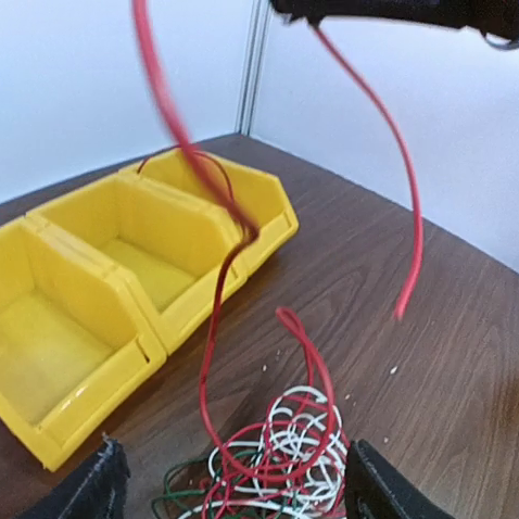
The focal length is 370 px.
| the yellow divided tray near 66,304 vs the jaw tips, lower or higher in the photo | higher |
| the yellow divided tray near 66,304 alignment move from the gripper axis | 14.7cm to the left and 6.1cm down |
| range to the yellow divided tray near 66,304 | 29.6cm |
